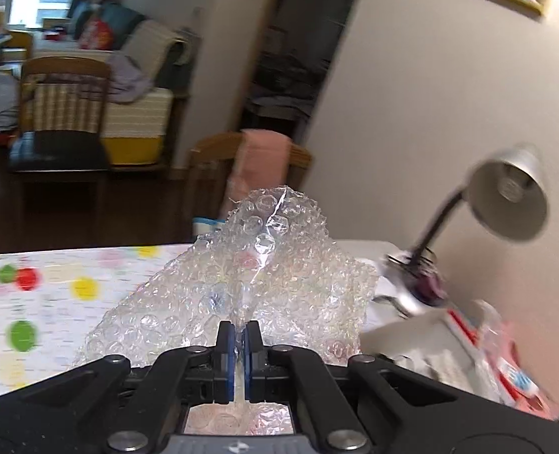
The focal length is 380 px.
I want the one farther from the camera, point [260, 115] or point [59, 396]. point [260, 115]
Length of the straight line joining point [476, 171] and point [430, 392] (cm)? Number only. 48.2
From point [0, 200], how far is point [59, 396] (cm)? Number only. 199.6
Depth of point [227, 96] from the viewer (cm)? Number only. 205.0
What is the depth value of point [390, 49] (cm)? Number only. 92.1
Now find how far point [260, 115] is from point [227, 96]. In cm, please. Number only. 126.3
